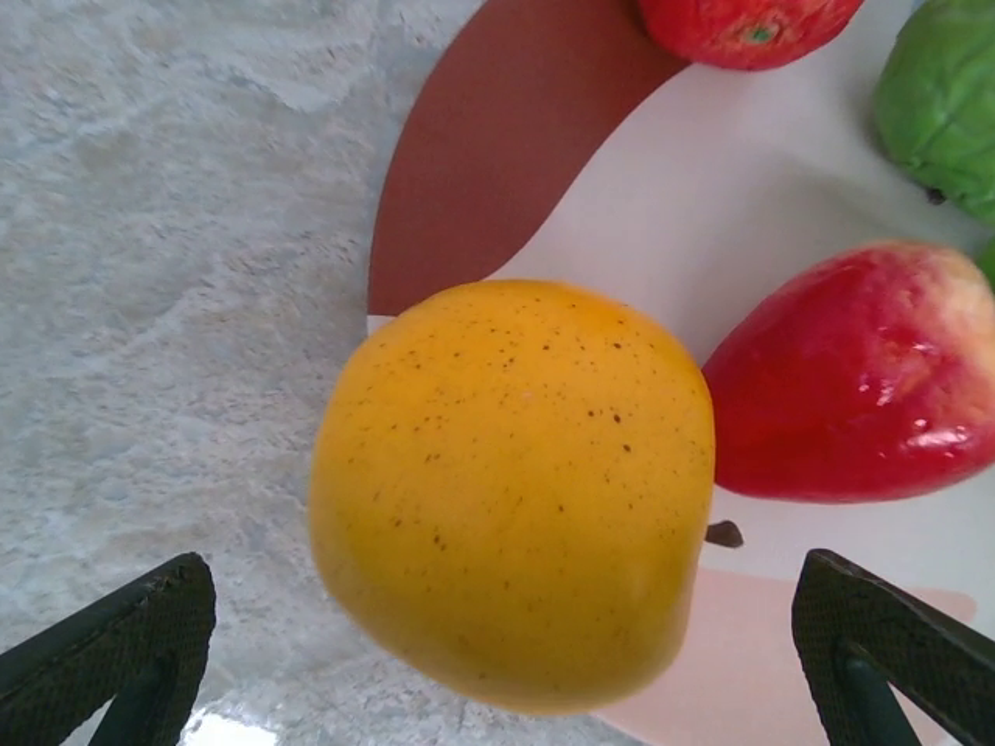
After a 90-degree counterclockwise rotation of the image, is the red fruit @ <855, 390> positioned above or below the dark-speckled yellow-orange fruit @ <513, 490>?
A: above
B: below
Answer: A
A crop window is centered on the dark-speckled yellow-orange fruit @ <513, 490>. To re-center it on the red fruit @ <855, 390>, which way should it slide, right or left?
A: right
B: left
Answer: A
Should a rope on the red-white-pink plate @ <731, 187> be pulled leftwards to centre it in the frame?
A: no
B: yes
Answer: B
In a vertically flipped version of this photo, is the red-white-pink plate @ <731, 187> on the right or left?
A: left
B: right
Answer: B
